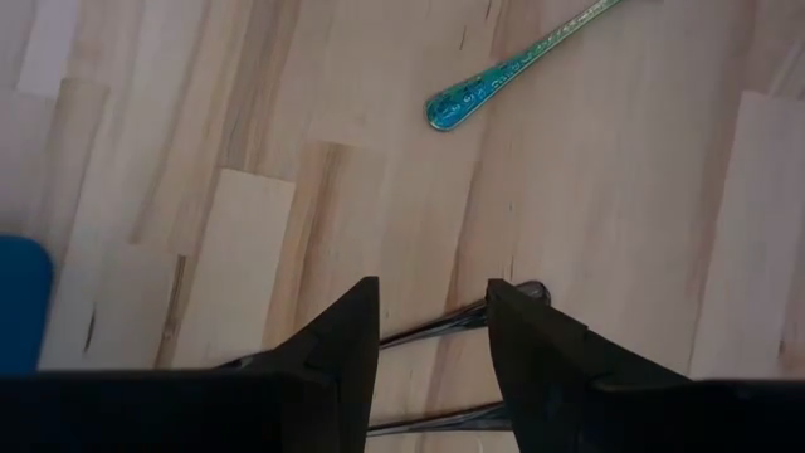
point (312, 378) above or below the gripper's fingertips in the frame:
below
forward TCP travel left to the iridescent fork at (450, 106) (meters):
0.136
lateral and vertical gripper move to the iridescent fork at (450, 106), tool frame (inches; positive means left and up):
(-0.6, 1.7)
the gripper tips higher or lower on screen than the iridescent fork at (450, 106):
lower
